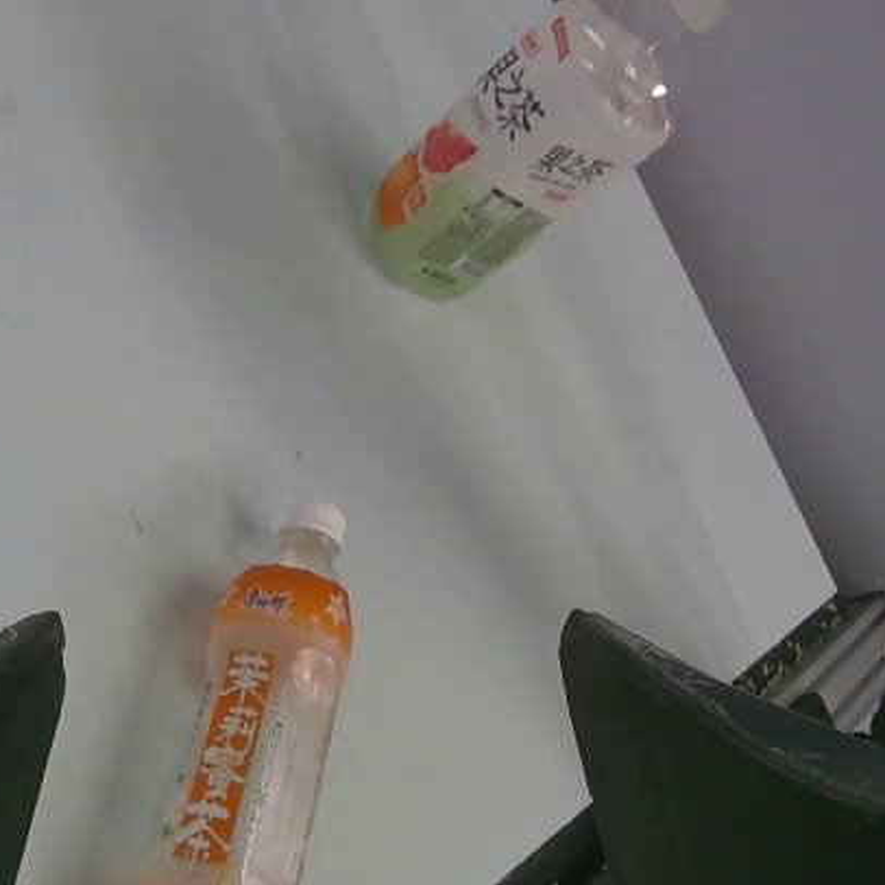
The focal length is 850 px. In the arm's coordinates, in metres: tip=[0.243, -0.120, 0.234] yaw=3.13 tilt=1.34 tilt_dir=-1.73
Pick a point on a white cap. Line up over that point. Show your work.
White cap: pixel (310, 515)
Spot straight below the gripper: (1, 776)
Offset right in the image ≈ 0.114 m
Offset up in the image ≈ 0.120 m
Image right, in the arm's axes = (cos(yaw), sin(yaw)) = (cos(3.13), sin(3.13)) = (-1.000, 0.012)
Image up, in the arm's axes = (-sin(yaw), cos(yaw)) = (-0.012, -1.000)
Move = offset right × image right + offset up × image up = 0.114 × (-1.000, 0.012) + 0.120 × (-0.012, -1.000) = (-0.115, -0.119) m
Target = tip + move = (0.243, -0.120) + (-0.115, -0.119) = (0.128, -0.239) m
Distance to move = √((-0.115)² + (-0.119)²) = 0.165 m
Lined up to begin with (within 0.02 m)? 0.165 ≥ 0.02, so no
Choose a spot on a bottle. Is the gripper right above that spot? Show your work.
Bottle: pixel (567, 112)
Spot straight below the gripper: (1, 776)
Offset right in the image ≈ 0.198 m
Offset up in the image ≈ 0.323 m
Image right, in the arm's axes = (cos(yaw), sin(yaw)) = (cos(3.13), sin(3.13)) = (-1.000, 0.012)
Image up, in the arm's axes = (-sin(yaw), cos(yaw)) = (-0.012, -1.000)
Move = offset right × image right + offset up × image up = 0.198 × (-1.000, 0.012) + 0.323 × (-0.012, -1.000) = (-0.202, -0.321) m
Target = tip + move = (0.243, -0.120) + (-0.202, -0.321) = (0.041, -0.441) m
Distance to move = √((-0.202)² + (-0.321)²) = 0.379 m
Lined up (within 0.02 m)? 0.379 ≥ 0.02, so no
